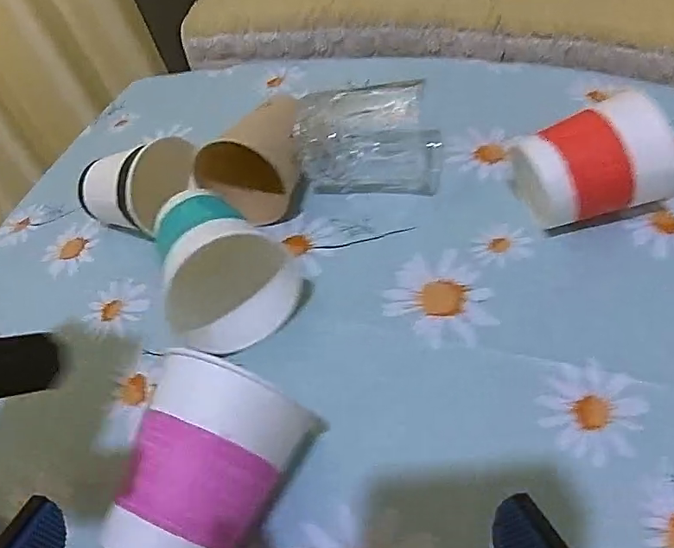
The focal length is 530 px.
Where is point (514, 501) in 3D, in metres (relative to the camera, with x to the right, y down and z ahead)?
(0.039, 0.047, 0.102)

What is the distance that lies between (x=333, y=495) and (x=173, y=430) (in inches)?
3.27

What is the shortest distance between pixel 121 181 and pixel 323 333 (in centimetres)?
17.5

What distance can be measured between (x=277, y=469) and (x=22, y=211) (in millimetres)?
433

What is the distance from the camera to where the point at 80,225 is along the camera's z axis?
0.432m

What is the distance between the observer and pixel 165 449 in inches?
7.59

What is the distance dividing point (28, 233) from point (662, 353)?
51.8cm

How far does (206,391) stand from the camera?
0.655 feet

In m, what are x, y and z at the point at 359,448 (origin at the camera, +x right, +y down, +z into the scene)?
(0.012, 0.082, 0.244)

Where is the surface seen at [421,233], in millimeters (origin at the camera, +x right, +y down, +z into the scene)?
(53, -26, 330)

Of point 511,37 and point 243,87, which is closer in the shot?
point 243,87

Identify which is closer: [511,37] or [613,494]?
[613,494]

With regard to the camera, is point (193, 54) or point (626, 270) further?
point (193, 54)

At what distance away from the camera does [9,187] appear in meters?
0.909

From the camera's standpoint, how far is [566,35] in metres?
0.646

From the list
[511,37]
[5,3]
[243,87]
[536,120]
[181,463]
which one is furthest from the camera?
[5,3]

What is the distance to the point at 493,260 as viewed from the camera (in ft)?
0.997

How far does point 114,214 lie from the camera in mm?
364

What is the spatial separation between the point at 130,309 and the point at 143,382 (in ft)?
0.216

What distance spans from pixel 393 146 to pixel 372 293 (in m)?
0.105

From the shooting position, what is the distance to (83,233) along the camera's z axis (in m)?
0.421

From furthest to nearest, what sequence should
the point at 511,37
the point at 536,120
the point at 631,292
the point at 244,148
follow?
the point at 511,37, the point at 536,120, the point at 244,148, the point at 631,292

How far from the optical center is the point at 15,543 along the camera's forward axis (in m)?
0.075
